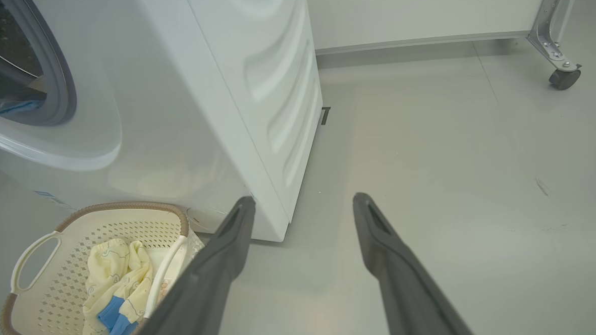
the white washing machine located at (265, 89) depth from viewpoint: 0.366 m.
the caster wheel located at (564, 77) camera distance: 0.585 m.
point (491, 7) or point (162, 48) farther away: Point (491, 7).
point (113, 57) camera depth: 0.212 m.
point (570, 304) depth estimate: 0.328 m.
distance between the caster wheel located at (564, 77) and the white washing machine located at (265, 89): 0.769 m.
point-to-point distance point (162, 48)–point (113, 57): 0.051 m.
